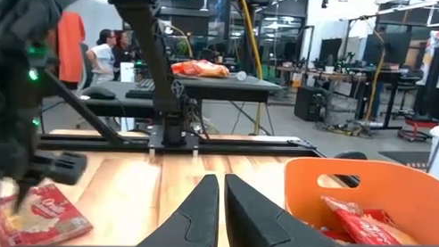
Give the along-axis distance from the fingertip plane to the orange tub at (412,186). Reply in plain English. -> The orange tub at (412,186) lies ahead of the gripper tips, along the gripper axis, by 8.6 in.
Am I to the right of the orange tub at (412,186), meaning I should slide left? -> no
